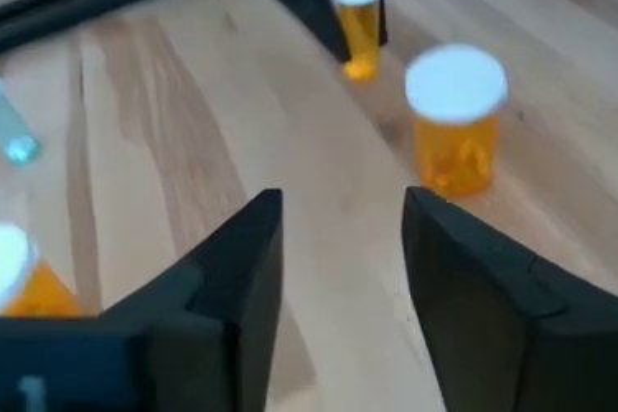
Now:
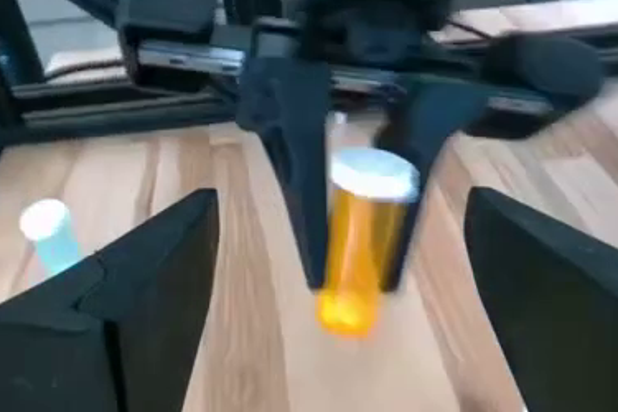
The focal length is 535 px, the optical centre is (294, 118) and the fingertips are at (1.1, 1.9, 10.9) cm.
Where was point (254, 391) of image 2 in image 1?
[204, 171]
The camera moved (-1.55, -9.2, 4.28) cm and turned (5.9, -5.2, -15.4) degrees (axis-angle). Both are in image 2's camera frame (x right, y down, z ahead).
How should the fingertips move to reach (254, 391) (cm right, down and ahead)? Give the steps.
Match in image 1: (204, 171)
Lens distortion: small
Without the rotation = (204, 171) rotated by (-5.9, 5.2, 15.4) degrees = (234, 206)
Disparity in y = 206 - 391 = -185 px
Pixels from centre = 206 - 118 = 88 px
Depth = (focal length · move down - pixels from centre · move ahead) / disparity = (535 · (-9.2) - 88 · 4.28) / (-185) = (-4922 - 376.64) / (-185) = -5298.64 / (-185) = 28.6 cm
Right of the camera = (x - centre x) · depth / focal length = (254 - 294) · 28.6 / 535 = -2.1 cm
Down from the camera = (y - centre y) · depth / focal length = (391 - 118) · 28.6 / 535 = 14.6 cm
Offset = (right, down, depth) - fingertips = (-2.1, 14.6, 28.6) - (1.1, 1.9, 10.9) = (-3.2, 12.7, 17.7) cm
Between the fingers? no
